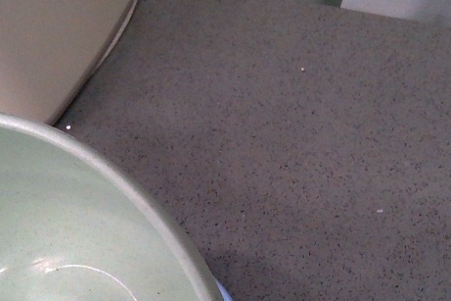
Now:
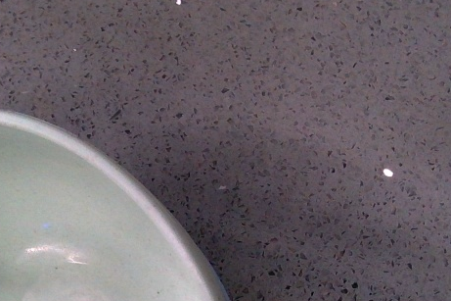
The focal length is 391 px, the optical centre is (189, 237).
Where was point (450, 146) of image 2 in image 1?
[372, 244]
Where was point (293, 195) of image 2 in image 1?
[278, 270]
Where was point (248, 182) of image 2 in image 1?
[253, 262]
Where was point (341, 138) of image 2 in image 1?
[307, 238]
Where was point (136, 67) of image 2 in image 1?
[193, 197]
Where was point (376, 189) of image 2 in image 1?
[326, 268]
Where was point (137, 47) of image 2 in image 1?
[193, 187]
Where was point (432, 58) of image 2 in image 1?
[362, 194]
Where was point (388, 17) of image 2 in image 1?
[337, 170]
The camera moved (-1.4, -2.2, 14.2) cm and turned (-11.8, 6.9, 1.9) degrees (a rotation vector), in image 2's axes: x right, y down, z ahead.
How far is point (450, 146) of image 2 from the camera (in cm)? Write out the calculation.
In image 1: (372, 244)
Lens distortion: small
With the camera's turn undone = (372, 244) rotated by (11.8, -6.9, -1.9) degrees = (319, 159)
Shift in x = 319 − 450 = -131 px
Pixels from centre = 319 − 189 = 130 px
Depth = (focal length × move right − pixels from centre × move ahead) / shift = (391 × (-1.4) − 130 × 14.2) / (-131) = (-547.4 − 1846) / (-131) = -2393.4 / (-131) = 18.3 cm
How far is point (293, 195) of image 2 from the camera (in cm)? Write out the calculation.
In image 1: (278, 270)
Lens distortion: small
With the camera's turn undone = (278, 270) rotated by (11.8, -6.9, -1.9) degrees = (229, 187)
Shift in x = 229 − 293 = -64 px
Pixels from centre = 229 − 189 = 40 px
Depth = (focal length × move right − pixels from centre × move ahead) / shift = (391 × (-1.4) − 40 × 14.2) / (-64) = (-547.4 − 568) / (-64) = -1115.4 / (-64) = 17.4 cm
